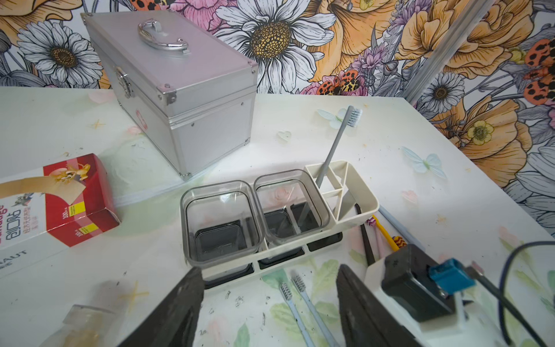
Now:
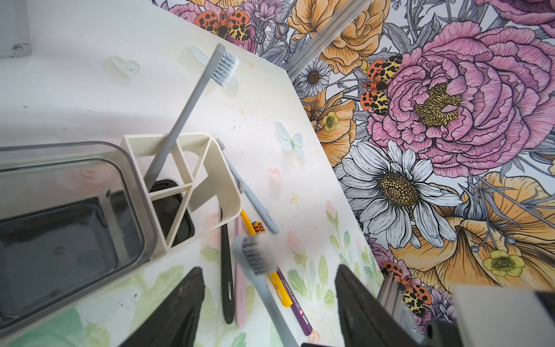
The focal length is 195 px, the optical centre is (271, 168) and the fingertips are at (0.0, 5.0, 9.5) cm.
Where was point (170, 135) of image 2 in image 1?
[325, 163]
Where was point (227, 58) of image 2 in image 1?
[355, 111]
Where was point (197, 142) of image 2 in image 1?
[339, 167]
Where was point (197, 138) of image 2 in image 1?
[339, 164]
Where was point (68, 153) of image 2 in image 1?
[281, 177]
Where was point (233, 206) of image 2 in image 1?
[372, 205]
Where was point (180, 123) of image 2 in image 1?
[330, 155]
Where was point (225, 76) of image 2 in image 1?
[355, 121]
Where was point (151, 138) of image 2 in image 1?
[316, 166]
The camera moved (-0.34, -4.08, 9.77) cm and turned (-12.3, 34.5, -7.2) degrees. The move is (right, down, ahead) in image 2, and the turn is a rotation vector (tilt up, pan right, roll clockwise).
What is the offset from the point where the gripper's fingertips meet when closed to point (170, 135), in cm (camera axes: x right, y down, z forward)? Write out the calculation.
Match in image 1: (325, 163)
Lens distortion: small
With the camera's turn undone = (325, 163) rotated by (12.3, -34.5, 7.2) degrees = (207, 118)
Parallax in x = 207 - 170 = 37 px
Pixels from centre = 207 - 271 = -64 px
Depth = (focal length · move right - pixels from centre · move ahead) / parallax = (195 · (-0.34) - (-64) · 9.77) / 37 = (-66.3 - (-625.28)) / 37 = 558.98 / 37 = 15.1 cm
Right of the camera ≈ -7.9 cm
Down from the camera ≈ -2.4 cm
From the fingertips = (right, down, depth) - fingertips = (-7.9, -2.4, 15.1) - (0.0, 5.0, 9.5) = (-7.9, -7.4, 5.6) cm
Would the fingertips close on that exact spot? no
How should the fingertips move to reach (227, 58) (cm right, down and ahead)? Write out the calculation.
Match in image 1: (355, 111)
Lens distortion: small
With the camera's turn undone = (355, 111) rotated by (12.3, -34.5, 7.2) degrees = (243, 71)
Parallax in x = 243 - 227 = 16 px
Pixels from centre = 243 - 271 = -28 px
Depth = (focal length · move right - pixels from centre · move ahead) / parallax = (195 · (-0.34) - (-28) · 9.77) / 16 = (-66.3 - (-273.56)) / 16 = 207.26 / 16 = 13.0 cm
Right of the camera ≈ -3.0 cm
Down from the camera ≈ -6.9 cm
From the fingertips = (right, down, depth) - fingertips = (-3.0, -6.9, 13.0) - (0.0, 5.0, 9.5) = (-3.0, -11.9, 3.5) cm
Would the fingertips close on that exact spot? no
